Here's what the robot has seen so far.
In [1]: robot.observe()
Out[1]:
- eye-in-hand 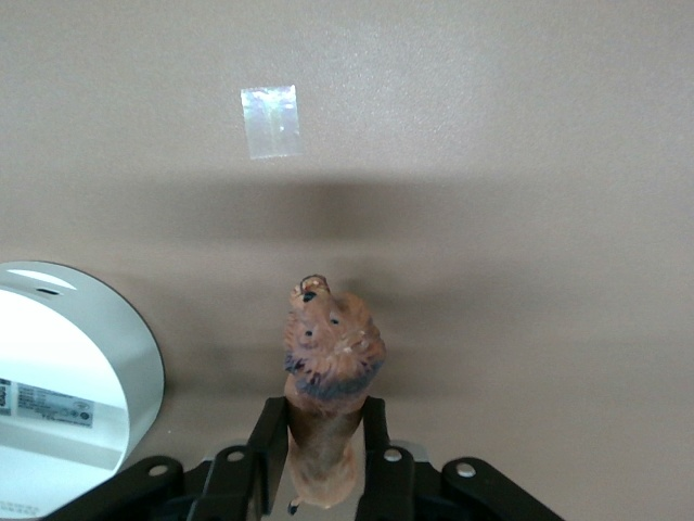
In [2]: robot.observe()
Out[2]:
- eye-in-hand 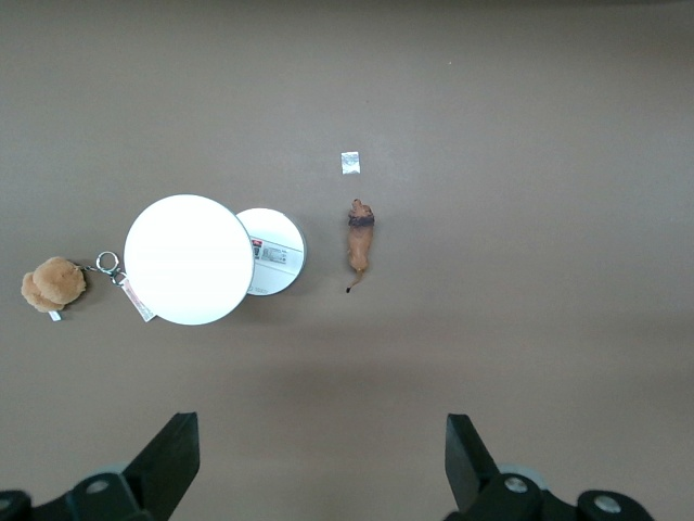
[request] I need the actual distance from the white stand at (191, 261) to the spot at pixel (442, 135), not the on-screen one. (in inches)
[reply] Somewhere around 15.2 inches.
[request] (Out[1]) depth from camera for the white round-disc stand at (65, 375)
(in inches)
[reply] 7.1 inches, roughly.
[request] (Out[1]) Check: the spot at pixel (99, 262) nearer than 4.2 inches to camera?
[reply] no
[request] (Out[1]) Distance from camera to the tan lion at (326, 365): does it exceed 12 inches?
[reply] no
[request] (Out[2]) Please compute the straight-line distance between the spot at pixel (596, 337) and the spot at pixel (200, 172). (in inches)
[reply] Best guess: 24.4 inches.
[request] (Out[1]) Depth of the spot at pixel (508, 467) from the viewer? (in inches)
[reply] The spot at pixel (508, 467) sits about 9.3 inches away.
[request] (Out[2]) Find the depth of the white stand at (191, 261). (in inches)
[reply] About 14.8 inches from the camera.
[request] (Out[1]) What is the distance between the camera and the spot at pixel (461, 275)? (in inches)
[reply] 8.1 inches.
